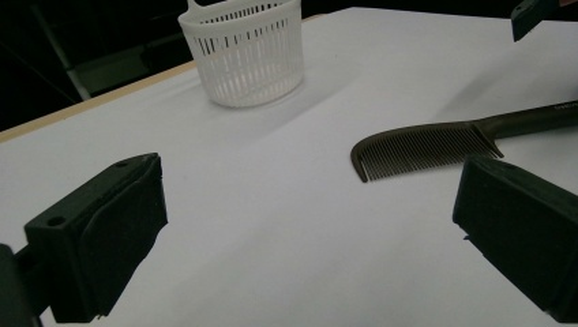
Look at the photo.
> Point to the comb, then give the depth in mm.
(421, 146), 242 mm
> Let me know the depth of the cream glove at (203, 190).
No cream glove in view, so I can't say.
